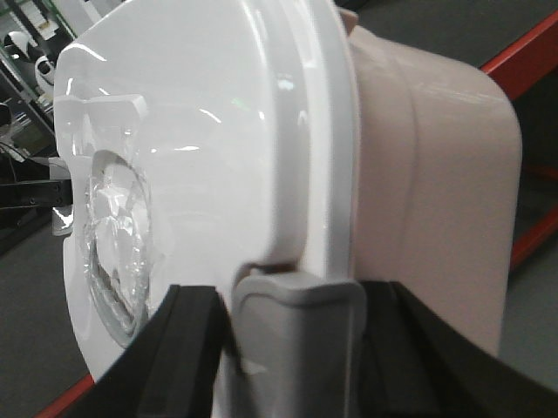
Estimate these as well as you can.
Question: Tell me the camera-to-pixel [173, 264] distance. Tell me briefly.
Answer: I'd estimate 138 mm.

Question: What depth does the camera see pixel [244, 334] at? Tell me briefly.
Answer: Approximately 99 mm.

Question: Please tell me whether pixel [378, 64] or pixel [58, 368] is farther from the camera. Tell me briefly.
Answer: I'd go with pixel [58, 368].

